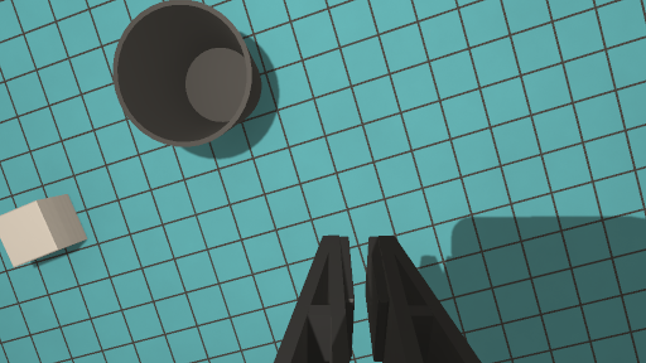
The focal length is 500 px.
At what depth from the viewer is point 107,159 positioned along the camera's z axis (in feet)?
1.279

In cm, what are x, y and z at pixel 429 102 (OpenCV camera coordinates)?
(7.5, -5.6, 35.8)

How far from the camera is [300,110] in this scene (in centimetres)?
36.9

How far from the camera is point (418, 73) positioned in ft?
1.172

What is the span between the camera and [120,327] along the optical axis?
0.404m

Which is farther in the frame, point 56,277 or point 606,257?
point 56,277

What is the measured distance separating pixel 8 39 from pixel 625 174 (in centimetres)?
46.3

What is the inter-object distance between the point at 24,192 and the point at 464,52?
1.158 ft

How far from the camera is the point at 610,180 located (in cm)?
35.0

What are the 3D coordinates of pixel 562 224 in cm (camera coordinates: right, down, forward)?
(16.9, 3.1, 35.7)

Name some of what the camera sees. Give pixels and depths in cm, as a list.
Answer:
- block (39,228): 36.0 cm
- cup (184,73): 36.9 cm

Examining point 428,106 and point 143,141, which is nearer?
point 428,106

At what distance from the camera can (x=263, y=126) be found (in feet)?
1.225

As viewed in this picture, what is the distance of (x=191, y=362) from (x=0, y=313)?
16.6 cm

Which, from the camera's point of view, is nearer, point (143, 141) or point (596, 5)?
point (596, 5)

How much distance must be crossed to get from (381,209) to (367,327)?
9.1 cm

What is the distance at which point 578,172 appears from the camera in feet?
1.155

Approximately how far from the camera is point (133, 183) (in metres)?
0.389
